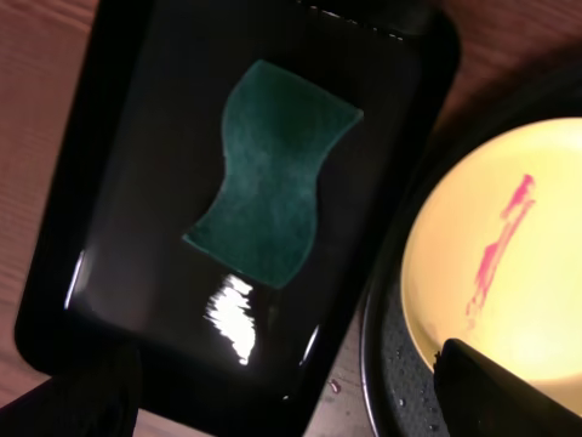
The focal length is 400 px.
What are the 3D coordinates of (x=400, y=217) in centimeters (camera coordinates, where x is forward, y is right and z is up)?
(24.3, 6.7, 0.0)

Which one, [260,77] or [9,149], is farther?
[9,149]

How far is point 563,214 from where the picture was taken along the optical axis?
9.81 inches

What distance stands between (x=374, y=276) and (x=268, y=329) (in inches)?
3.20

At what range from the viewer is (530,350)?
0.26 meters

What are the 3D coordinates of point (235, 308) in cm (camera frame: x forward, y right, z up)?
(26.9, -3.8, -6.2)

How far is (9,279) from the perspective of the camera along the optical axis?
0.28 metres

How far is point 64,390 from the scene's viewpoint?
0.07 metres

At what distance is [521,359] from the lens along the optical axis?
263 millimetres

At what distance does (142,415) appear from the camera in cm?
28.4

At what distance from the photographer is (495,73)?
24.1 cm

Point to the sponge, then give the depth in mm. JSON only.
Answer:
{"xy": [275, 170], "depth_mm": 240}

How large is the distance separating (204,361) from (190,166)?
135 mm

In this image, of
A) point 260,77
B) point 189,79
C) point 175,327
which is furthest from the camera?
point 175,327

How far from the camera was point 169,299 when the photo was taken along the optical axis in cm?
27.0

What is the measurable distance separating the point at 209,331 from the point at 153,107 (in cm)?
15.4

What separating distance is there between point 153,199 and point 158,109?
0.191 ft

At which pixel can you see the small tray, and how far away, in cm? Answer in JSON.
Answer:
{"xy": [117, 243], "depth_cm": 26.6}

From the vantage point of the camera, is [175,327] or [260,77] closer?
[260,77]
